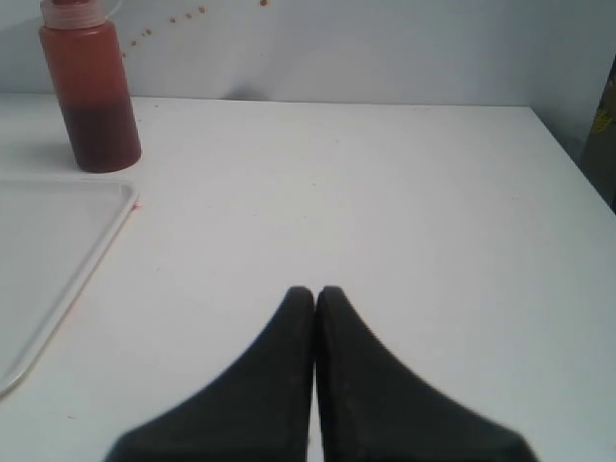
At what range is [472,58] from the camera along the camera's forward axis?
66.1cm

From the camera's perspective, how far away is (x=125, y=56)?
69.0cm

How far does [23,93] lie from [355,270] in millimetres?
629

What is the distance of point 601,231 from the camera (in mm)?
451

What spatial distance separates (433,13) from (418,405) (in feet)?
2.163

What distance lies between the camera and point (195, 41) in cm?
67.3

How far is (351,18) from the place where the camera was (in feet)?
2.100

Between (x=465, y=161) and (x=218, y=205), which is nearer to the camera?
(x=218, y=205)

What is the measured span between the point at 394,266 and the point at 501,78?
16.21 inches

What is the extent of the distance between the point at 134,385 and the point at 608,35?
2.265 feet

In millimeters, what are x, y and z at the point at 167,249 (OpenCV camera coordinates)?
(-124, 16, 426)

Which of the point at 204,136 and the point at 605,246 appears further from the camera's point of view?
the point at 204,136

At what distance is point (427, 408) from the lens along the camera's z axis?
0.065 metres

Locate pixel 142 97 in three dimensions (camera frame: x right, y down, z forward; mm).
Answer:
(-252, -204, 731)

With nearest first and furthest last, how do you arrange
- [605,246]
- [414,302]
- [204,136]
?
[414,302] → [605,246] → [204,136]

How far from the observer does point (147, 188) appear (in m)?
0.512

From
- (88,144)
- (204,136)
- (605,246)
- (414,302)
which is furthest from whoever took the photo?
(204,136)

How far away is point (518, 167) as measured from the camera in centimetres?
55.1

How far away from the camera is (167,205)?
483mm

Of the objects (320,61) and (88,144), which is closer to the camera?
(88,144)

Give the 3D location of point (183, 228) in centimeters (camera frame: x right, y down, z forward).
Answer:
(-11.7, -0.3, 45.2)

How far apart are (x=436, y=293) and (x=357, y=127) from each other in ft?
1.064

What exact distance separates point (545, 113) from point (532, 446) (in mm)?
558
